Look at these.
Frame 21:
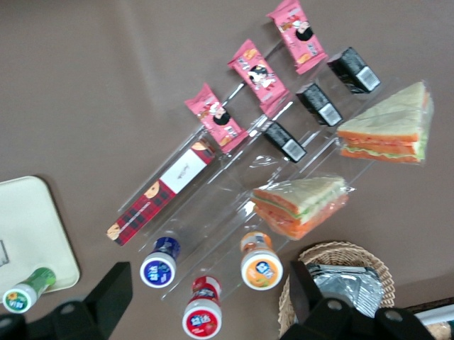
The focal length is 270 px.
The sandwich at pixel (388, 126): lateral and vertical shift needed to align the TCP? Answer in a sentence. I'd say 20 cm to the right and 8 cm up.
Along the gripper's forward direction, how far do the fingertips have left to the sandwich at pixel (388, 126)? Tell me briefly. Around 19 cm forward.
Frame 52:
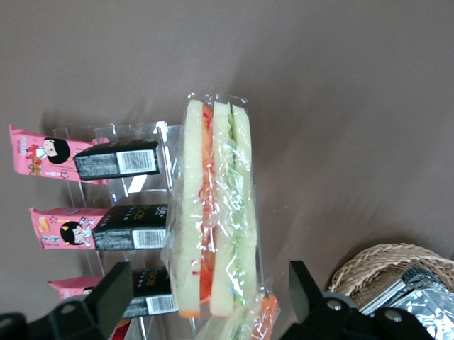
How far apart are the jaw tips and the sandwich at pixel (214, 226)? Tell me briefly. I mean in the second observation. About 2 cm straight-line.
